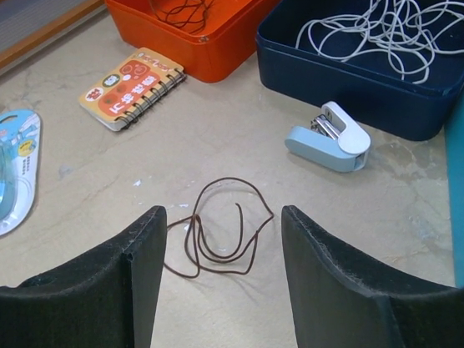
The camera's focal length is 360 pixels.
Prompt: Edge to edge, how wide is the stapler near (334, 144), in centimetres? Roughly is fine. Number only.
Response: 6

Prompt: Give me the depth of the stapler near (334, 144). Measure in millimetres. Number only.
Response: 300

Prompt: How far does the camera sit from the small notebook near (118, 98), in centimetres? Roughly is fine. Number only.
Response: 40

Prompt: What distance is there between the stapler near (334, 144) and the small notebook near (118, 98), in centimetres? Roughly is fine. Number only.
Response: 24

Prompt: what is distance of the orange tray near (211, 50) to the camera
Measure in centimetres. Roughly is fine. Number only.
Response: 36

